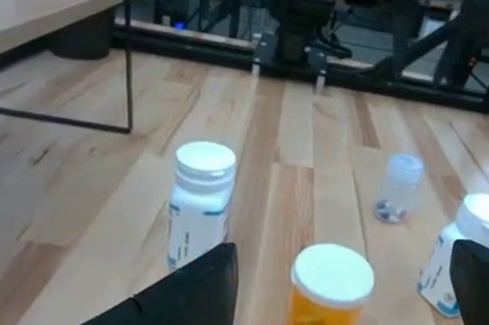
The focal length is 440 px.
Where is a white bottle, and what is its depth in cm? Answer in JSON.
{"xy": [206, 159], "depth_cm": 27.9}
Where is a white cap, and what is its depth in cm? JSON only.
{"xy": [331, 273], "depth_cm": 23.3}
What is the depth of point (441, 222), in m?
0.422
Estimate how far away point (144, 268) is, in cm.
30.2
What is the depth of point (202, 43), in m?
0.725
